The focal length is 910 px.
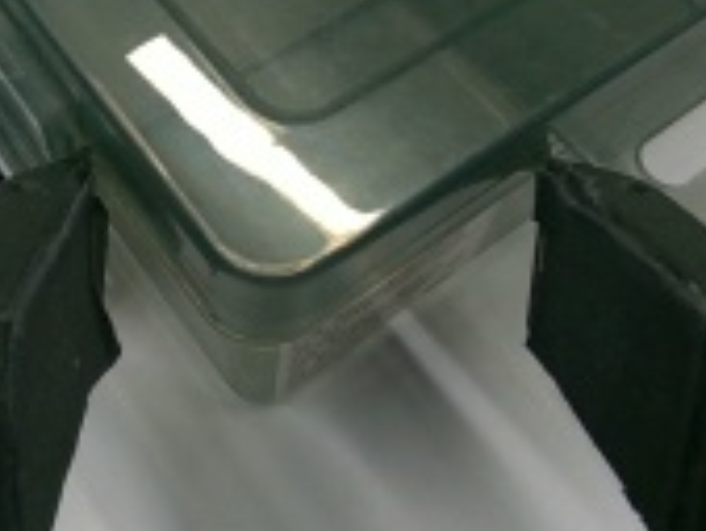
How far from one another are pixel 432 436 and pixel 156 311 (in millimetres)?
42

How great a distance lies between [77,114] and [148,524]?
58 millimetres

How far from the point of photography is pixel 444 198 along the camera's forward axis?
0.096 meters

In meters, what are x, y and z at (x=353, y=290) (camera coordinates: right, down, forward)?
(0.000, 0.002, 0.096)

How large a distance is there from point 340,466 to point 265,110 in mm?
53

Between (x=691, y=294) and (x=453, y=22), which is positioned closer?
(x=691, y=294)

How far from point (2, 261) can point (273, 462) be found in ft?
0.202

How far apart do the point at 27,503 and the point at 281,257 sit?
33 millimetres

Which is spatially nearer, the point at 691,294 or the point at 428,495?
the point at 691,294

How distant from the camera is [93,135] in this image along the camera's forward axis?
84 millimetres

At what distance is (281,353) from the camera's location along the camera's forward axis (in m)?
0.090

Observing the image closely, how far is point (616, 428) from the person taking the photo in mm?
85

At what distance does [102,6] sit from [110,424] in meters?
0.061

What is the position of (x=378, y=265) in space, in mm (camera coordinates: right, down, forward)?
(2, 0, 96)

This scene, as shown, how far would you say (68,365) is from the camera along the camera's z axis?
78mm

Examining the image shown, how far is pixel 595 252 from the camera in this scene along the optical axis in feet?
0.279

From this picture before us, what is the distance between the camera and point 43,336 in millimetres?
72

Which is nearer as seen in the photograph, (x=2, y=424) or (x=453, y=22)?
(x=2, y=424)

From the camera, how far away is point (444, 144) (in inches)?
3.76

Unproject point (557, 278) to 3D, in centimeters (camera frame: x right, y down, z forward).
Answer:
(2.0, 0.1, 9.2)

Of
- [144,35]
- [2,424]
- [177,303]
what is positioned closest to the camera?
[2,424]

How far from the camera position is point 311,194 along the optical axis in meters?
0.091

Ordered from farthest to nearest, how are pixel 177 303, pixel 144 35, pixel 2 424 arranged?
pixel 177 303, pixel 144 35, pixel 2 424
